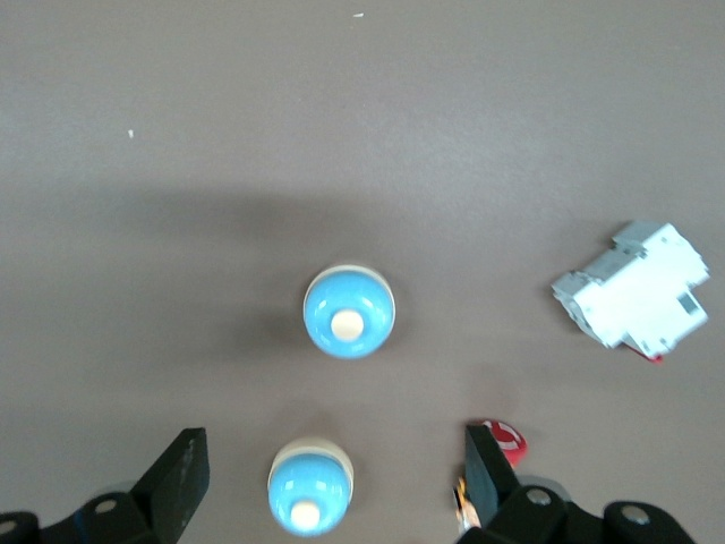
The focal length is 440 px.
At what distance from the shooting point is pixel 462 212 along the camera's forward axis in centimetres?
29.4

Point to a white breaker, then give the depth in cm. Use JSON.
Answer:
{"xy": [633, 285], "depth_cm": 26.6}

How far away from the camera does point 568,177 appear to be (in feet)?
0.946

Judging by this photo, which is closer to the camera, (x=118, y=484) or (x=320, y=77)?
(x=320, y=77)

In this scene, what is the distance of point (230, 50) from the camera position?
0.275 metres

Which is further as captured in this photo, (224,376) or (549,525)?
(224,376)

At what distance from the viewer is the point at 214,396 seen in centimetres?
32.0

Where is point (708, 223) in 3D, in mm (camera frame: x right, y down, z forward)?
(232, -34, 293)

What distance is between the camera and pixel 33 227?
0.297m

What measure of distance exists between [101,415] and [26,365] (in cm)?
6.4

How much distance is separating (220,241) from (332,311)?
0.313ft

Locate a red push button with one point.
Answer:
(506, 441)

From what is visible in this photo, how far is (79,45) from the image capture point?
0.904ft

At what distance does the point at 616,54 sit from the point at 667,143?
0.218ft

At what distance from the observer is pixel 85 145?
0.287 metres

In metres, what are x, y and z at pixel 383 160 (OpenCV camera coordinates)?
(0.012, -0.074, 0.288)

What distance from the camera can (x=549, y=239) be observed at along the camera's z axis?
0.972ft

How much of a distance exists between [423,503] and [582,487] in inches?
4.81

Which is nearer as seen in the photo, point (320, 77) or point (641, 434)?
point (320, 77)
